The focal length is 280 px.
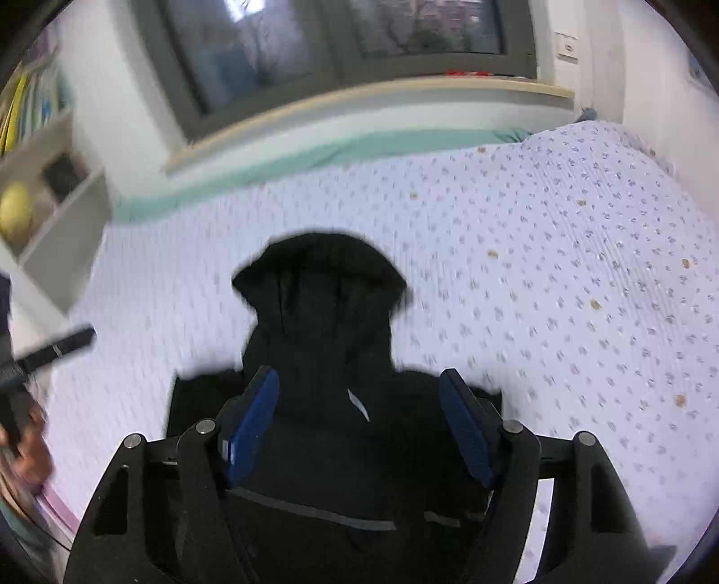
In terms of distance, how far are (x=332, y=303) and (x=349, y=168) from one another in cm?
38.4

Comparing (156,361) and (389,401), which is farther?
(156,361)

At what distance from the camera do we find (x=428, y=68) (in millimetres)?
557

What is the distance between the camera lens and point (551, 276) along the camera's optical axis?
0.36m

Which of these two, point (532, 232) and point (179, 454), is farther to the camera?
point (532, 232)

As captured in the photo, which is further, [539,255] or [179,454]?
[539,255]

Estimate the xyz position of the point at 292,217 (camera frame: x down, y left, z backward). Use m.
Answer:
(-0.185, 0.156, -0.603)

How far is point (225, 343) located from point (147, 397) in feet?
0.73

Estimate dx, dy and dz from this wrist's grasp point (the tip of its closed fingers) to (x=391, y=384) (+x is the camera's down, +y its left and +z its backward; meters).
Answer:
(0.073, -0.038, -0.204)

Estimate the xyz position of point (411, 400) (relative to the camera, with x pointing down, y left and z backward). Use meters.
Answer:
(0.127, -0.064, -0.321)

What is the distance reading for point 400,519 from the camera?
0.752ft

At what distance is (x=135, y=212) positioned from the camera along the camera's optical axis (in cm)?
78.6

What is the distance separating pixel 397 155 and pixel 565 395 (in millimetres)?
609

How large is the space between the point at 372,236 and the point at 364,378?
0.28m

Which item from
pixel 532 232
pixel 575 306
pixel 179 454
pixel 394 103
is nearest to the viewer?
pixel 179 454

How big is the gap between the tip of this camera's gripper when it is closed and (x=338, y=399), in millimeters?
238

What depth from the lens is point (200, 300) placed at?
0.52m

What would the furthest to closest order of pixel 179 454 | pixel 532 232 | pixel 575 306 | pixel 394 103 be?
1. pixel 394 103
2. pixel 532 232
3. pixel 575 306
4. pixel 179 454

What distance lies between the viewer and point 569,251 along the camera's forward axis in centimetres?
37.0

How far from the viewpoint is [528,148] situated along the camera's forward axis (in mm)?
487

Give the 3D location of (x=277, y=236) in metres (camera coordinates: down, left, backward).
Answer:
(-0.137, 0.185, -0.584)

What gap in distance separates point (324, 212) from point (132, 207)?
89.9cm

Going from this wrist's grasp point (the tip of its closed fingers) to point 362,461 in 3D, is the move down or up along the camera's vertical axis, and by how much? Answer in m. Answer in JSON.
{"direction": "down", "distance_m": 0.162}

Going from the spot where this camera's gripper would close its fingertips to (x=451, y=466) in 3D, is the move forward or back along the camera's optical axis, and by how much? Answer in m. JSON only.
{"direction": "forward", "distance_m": 0.126}

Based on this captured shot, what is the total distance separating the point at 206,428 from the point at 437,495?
27.9 cm

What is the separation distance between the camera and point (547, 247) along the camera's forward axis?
0.39m

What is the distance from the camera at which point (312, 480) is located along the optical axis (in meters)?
0.28
